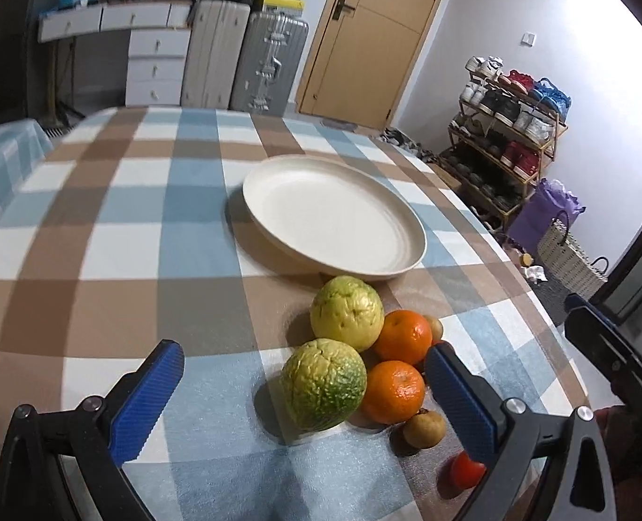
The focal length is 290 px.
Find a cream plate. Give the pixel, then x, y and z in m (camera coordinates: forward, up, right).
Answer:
(334, 214), at (0.316, 0.051, 0.015)

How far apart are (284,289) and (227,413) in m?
0.107

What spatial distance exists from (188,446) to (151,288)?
113 millimetres

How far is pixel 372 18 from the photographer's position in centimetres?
167.6

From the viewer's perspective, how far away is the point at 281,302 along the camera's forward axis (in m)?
0.213

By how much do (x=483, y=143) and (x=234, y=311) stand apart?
1768 millimetres

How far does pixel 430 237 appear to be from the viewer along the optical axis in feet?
1.185

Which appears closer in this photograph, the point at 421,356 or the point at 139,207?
the point at 421,356

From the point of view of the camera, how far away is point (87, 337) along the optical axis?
13.5 cm

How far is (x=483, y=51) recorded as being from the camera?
4.905ft

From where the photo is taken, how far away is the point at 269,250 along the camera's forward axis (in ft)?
0.819

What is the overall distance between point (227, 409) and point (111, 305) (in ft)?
0.349

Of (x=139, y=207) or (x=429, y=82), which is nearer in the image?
(x=139, y=207)

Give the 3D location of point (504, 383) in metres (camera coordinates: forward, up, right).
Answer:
(0.221, -0.118, 0.180)

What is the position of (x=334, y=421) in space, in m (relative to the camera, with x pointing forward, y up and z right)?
(0.136, -0.085, 0.008)

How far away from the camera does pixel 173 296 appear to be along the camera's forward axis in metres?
0.184

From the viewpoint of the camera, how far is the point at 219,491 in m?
0.107

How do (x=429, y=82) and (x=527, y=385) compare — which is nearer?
(x=527, y=385)
